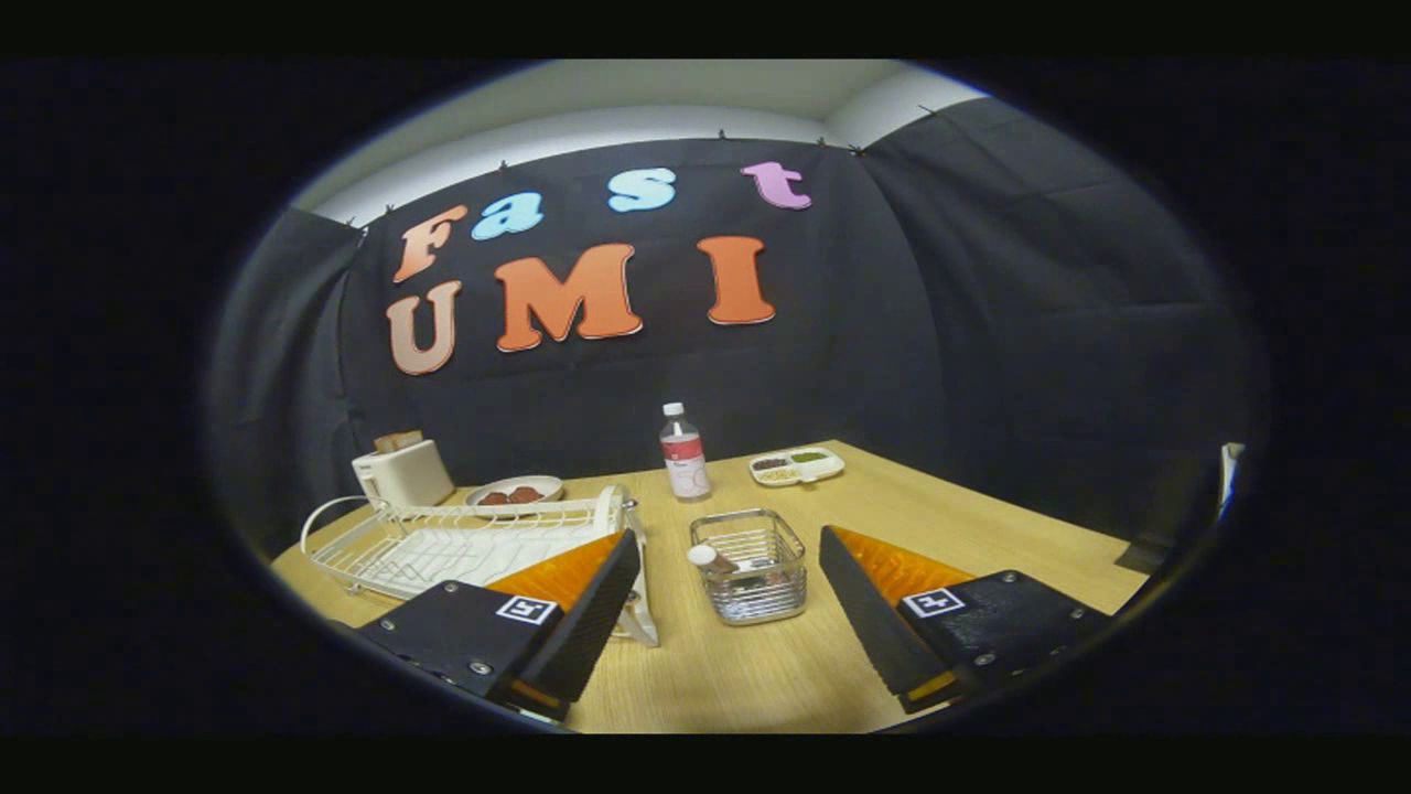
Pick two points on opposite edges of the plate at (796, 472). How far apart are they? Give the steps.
Physical size ≈ 15.7 cm
Opposite edges: (751, 472), (841, 460)
Apparent size = √((841 − 751)² + (472 − 460)²) = 91 px
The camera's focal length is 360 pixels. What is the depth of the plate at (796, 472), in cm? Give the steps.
Depth = focal length × physical size / apparent size = 360 × 15.7 / 91 = 62.1 cm
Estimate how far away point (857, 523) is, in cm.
37.3
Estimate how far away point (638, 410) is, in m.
0.783
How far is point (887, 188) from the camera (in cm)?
80.5
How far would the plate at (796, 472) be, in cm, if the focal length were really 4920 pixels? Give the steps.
Depth = focal length × physical size / apparent size = 4920 × 15.7 / 91 = 848.8 cm
